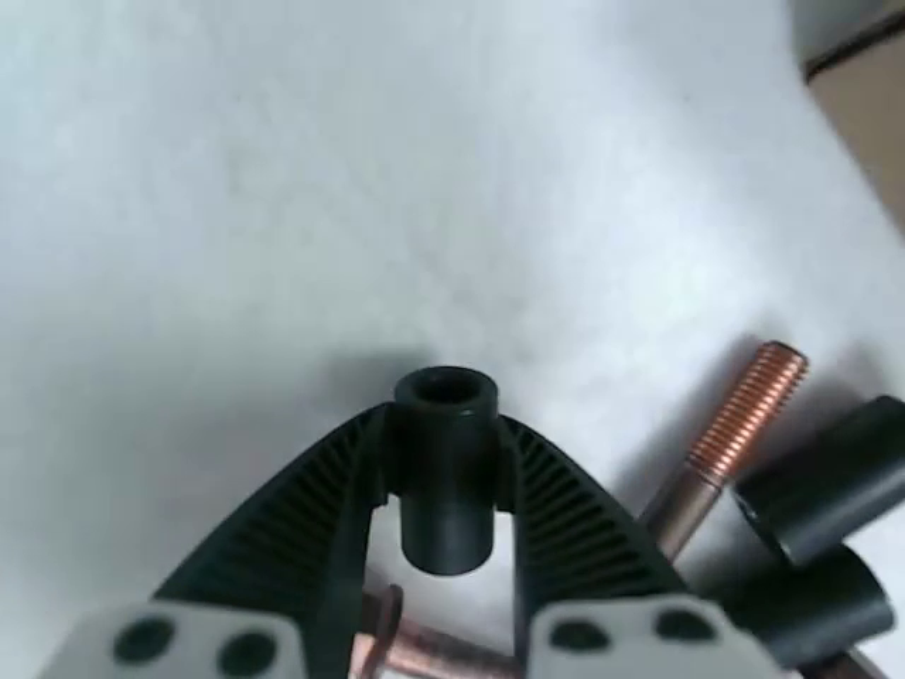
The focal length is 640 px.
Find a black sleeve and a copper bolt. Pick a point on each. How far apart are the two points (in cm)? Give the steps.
Black sleeve: pixel (446, 495), depth ≈ 11.8 cm
Copper bolt: pixel (723, 440), depth ≈ 12.2 cm
Offset in the image plane ≈ 5.3 cm
Depth offset = 12.2 - 11.8 = 0.4 cm
Straight-line distance = √(offset in the image plane² + depth offset²) = √(5.3² + 0.4²) = 5.3 cm
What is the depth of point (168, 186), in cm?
12.3
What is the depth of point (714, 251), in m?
0.124
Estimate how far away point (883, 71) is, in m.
0.103
